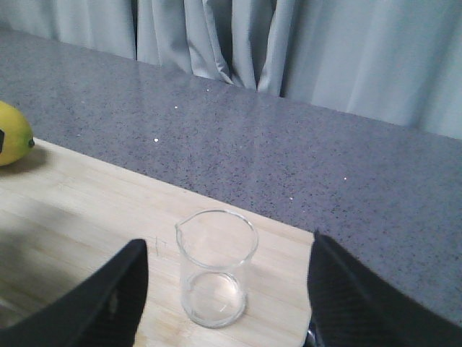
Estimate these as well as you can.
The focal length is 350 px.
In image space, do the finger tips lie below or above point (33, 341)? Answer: above
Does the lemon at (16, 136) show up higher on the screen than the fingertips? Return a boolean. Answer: true
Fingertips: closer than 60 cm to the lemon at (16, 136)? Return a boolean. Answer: true
